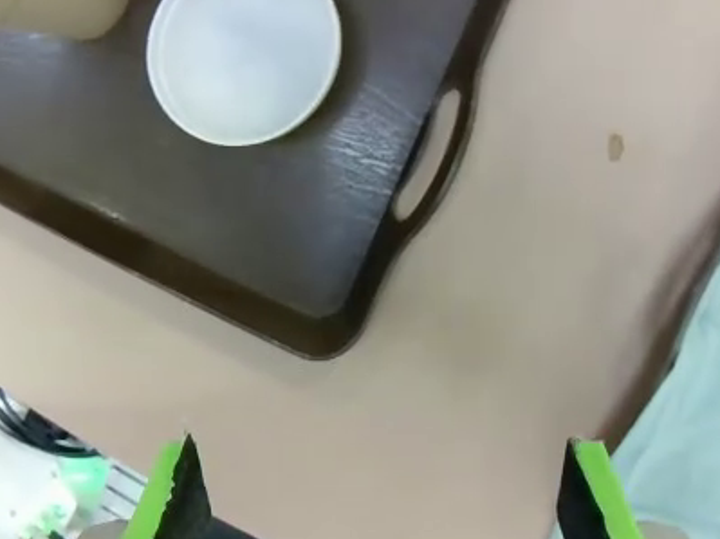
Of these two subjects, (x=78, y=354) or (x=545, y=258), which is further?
(x=78, y=354)

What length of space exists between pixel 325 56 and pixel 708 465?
34.9 cm

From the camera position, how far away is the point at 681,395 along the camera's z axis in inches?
14.50

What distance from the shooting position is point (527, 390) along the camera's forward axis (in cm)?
40.6

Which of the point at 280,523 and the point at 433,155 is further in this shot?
the point at 280,523

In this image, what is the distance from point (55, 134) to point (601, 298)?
39.6 cm

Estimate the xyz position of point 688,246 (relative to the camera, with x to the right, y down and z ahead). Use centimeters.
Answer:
(20.2, -1.5, 37.1)

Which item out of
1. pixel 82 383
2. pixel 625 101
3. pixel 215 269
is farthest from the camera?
pixel 82 383

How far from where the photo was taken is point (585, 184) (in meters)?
0.379

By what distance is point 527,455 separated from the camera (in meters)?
0.412

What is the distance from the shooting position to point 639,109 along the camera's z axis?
0.364 m

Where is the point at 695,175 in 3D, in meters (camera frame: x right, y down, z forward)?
(0.205, -0.058, 0.363)

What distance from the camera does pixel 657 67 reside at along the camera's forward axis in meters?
0.358

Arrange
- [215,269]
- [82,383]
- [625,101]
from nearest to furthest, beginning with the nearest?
[625,101] → [215,269] → [82,383]

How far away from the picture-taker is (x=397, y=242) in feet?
1.254

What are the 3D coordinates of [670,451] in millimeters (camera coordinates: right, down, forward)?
(198, 116, 376)

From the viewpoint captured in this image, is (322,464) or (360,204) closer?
(360,204)

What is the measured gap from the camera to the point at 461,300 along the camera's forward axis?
40.5 cm

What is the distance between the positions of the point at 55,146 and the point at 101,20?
0.339ft

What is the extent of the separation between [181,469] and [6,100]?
1.432 feet

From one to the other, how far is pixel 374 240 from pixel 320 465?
0.164 metres

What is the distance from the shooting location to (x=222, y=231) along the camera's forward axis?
1.395 ft

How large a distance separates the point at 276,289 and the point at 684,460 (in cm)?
29.0
